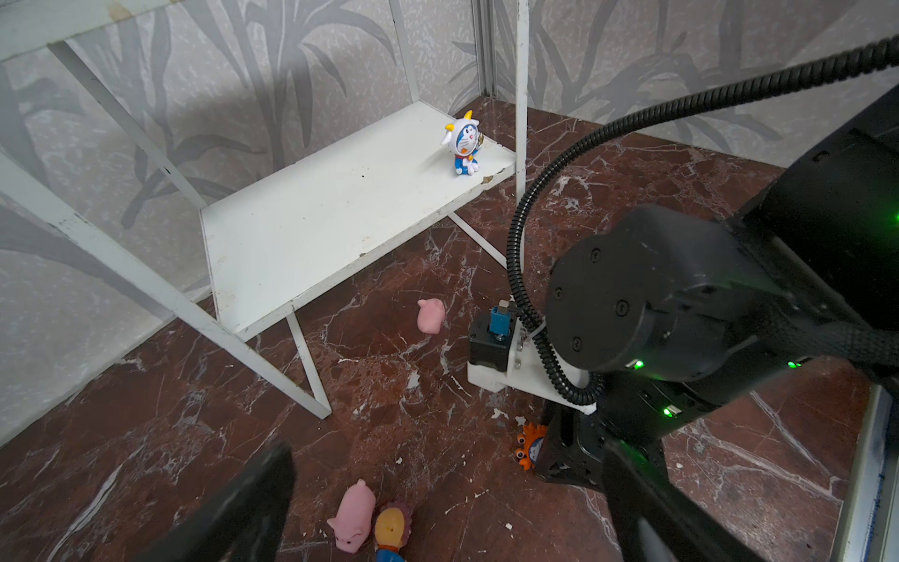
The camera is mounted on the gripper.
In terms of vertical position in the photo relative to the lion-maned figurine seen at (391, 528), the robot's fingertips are further up.
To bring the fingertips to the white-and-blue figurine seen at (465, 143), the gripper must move 1.9 cm right, 6.3 cm up and 23.6 cm forward.
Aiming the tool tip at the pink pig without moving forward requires 7.9 cm left and 20.8 cm down.
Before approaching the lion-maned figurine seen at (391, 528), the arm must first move 4.5 cm left and 20.2 cm down.
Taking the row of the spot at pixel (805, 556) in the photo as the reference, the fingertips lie above it.
